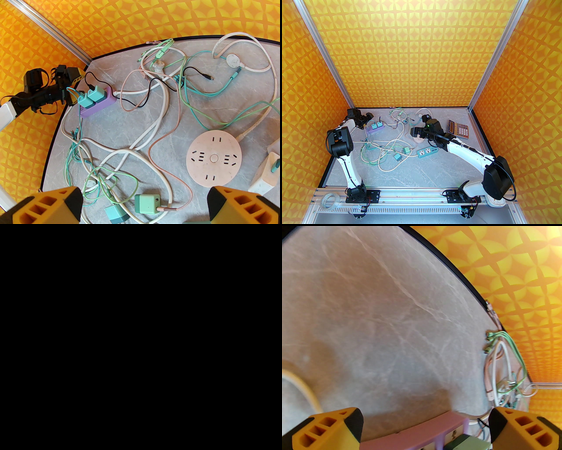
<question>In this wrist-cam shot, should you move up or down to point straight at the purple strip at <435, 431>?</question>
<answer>From the wrist cam's viewpoint, getting the tool on the purple strip at <435, 431> means going down.</answer>
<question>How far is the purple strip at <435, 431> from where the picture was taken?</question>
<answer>The purple strip at <435, 431> lies at roughly 13cm from the camera.</answer>
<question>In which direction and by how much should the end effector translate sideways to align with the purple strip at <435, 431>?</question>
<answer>Measured left/right from the fingertips, the purple strip at <435, 431> sits 2cm right.</answer>
